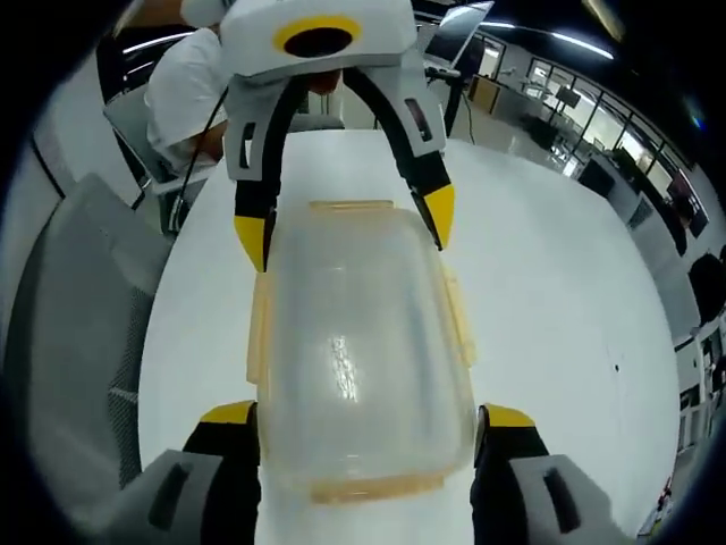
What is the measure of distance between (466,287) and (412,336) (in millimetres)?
88

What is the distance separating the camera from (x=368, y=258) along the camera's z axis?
0.696 ft

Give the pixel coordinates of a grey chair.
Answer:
(68, 329)

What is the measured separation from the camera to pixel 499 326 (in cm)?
20.6

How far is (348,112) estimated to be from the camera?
6.913 ft

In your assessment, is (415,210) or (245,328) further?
(415,210)

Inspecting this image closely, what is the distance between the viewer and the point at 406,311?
0.627 feet

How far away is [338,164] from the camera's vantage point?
0.318 meters

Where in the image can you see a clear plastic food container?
(352, 352)

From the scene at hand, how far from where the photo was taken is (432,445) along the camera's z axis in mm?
141

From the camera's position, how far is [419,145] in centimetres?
10.8

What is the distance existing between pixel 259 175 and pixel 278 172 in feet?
0.041

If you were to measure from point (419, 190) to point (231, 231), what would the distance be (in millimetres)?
216

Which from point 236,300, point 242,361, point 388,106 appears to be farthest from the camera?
point 236,300

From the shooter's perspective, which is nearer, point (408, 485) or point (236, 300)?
point (408, 485)

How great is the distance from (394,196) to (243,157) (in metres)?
0.214

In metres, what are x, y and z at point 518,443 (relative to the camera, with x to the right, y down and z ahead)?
(0.058, 0.058, 0.062)

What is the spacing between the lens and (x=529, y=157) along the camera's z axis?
2226mm

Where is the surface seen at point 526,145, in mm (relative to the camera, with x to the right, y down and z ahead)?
(2434, -2151, 2481)
